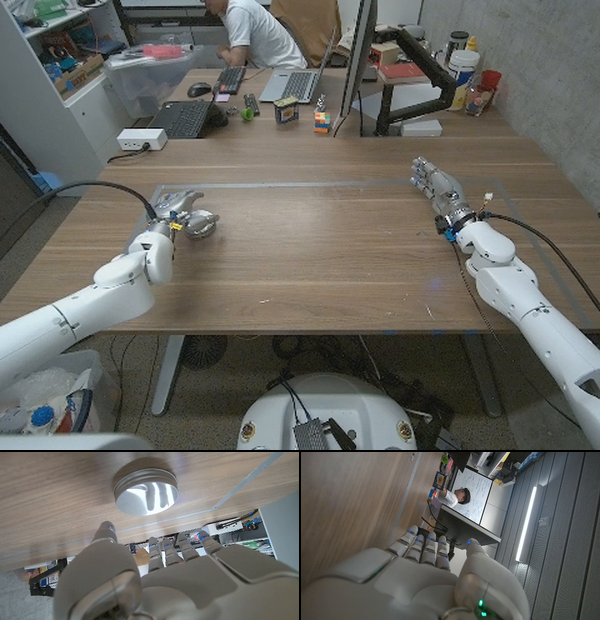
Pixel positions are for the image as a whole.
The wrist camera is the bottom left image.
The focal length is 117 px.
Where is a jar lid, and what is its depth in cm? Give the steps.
Position in the image: (146, 491)
Endpoints: (114, 495), (176, 488)
Span in the image = √((176 - 114)² + (495 - 488)²) = 62 px
Physical span ≈ 7.3 cm
Depth = focal length × physical span / span in the image = 117 × 7.3 / 62 = 13.8 cm
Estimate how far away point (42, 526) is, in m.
0.198
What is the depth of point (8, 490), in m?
0.111
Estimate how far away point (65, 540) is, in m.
0.317
